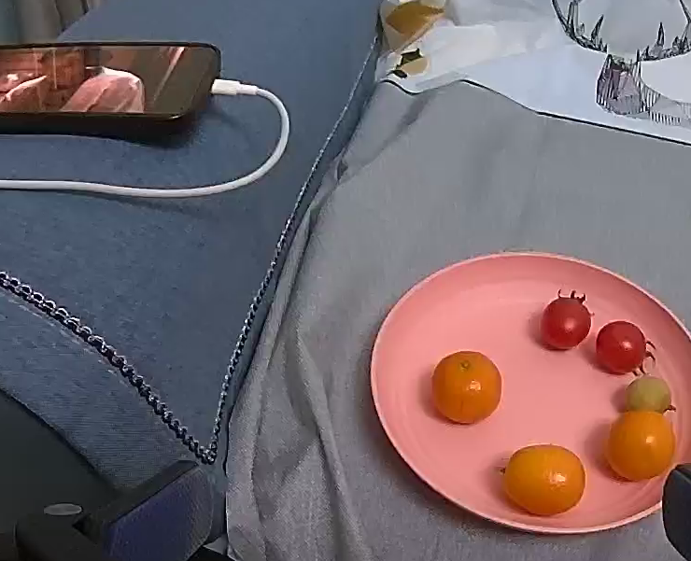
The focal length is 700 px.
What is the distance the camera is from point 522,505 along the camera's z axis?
1.082 ft

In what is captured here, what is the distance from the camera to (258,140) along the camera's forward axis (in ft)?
1.234

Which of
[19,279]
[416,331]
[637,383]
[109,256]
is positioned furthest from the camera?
[416,331]

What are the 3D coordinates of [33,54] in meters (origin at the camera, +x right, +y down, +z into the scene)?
(-0.185, -0.130, 0.362)

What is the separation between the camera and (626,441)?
33.7 cm

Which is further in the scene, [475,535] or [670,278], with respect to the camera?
[670,278]

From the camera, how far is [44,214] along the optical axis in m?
0.287

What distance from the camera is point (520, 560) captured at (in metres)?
0.322

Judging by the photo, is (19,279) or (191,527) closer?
(191,527)

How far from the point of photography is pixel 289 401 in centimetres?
37.5

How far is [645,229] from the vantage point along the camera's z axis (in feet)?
1.664

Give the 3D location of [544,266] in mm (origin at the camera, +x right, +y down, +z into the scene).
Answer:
(131, -10, 445)

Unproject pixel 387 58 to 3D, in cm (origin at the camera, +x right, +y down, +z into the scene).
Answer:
(4.0, -23.2, 69.9)

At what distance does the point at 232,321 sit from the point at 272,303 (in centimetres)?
6.4

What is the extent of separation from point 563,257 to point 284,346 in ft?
0.724

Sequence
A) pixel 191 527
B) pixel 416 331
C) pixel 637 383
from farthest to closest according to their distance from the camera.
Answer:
1. pixel 416 331
2. pixel 637 383
3. pixel 191 527

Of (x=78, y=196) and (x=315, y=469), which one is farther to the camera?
(x=315, y=469)

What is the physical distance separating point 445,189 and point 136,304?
30.8 centimetres

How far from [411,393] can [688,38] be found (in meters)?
0.545

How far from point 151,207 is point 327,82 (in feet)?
0.799

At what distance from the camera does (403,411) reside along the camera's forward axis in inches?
14.92

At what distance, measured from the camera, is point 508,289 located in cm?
44.4

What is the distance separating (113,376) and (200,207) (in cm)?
10.2
